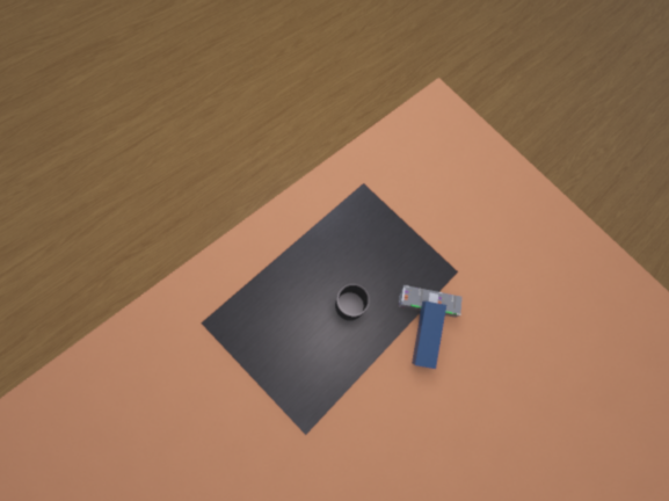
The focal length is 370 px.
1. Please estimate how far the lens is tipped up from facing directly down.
Roughly 21 deg.
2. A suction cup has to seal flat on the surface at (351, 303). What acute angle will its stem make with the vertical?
Roughly 0 deg.
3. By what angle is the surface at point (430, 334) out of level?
Roughly 13 deg.
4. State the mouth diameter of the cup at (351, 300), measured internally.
Roughly 5.6 cm.
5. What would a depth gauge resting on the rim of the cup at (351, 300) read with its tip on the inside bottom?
Roughly 5.7 cm.
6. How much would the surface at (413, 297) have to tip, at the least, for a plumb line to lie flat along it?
Roughly 90 deg.
